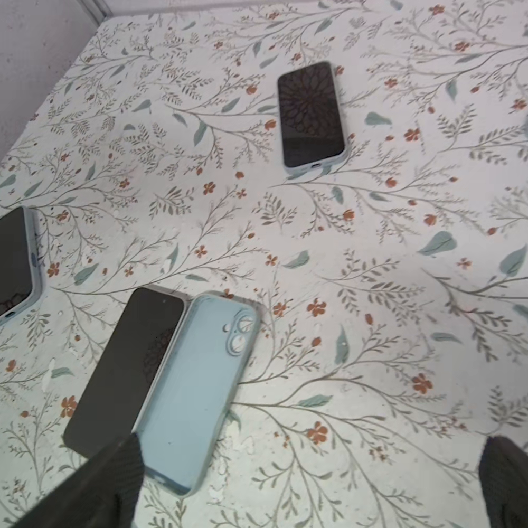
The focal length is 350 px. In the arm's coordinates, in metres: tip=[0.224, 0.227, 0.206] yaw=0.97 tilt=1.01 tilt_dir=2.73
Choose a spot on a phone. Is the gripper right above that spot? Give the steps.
Phone: pixel (125, 370)
Spot straight below the gripper: (386, 462)
Offset right in the picture ≈ -0.234 m
Offset up in the picture ≈ 0.074 m
Picture right, in the arm's axes = (cos(yaw), sin(yaw)) = (cos(0.97), sin(0.97)) = (0.565, 0.825)
Picture up, in the arm's axes = (-sin(yaw), cos(yaw)) = (-0.825, 0.565)
Move = offset right × picture right + offset up × picture up = -0.234 × (0.565, 0.825) + 0.074 × (-0.825, 0.565) = (-0.193, -0.151) m
Goal = tip + move = (0.224, 0.227) + (-0.193, -0.151) = (0.031, 0.076) m
Length of the move = √((-0.193)² + (-0.151)²) = 0.245 m
Lined up (within 0.02 m)? 0.245 ≥ 0.02, so no
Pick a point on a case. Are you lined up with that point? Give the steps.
Case: pixel (194, 386)
Spot straight below the gripper: (386, 462)
Offset right in the picture ≈ -0.164 m
Offset up in the picture ≈ 0.059 m
Picture right, in the arm's axes = (cos(yaw), sin(yaw)) = (cos(0.97), sin(0.97)) = (0.565, 0.825)
Picture up, in the arm's axes = (-sin(yaw), cos(yaw)) = (-0.825, 0.565)
Move = offset right × picture right + offset up × picture up = -0.164 × (0.565, 0.825) + 0.059 × (-0.825, 0.565) = (-0.141, -0.102) m
Goal = tip + move = (0.224, 0.227) + (-0.141, -0.102) = (0.083, 0.125) m
Length of the move = √((-0.141)² + (-0.102)²) = 0.174 m
Lined up (within 0.02 m)? 0.174 ≥ 0.02, so no
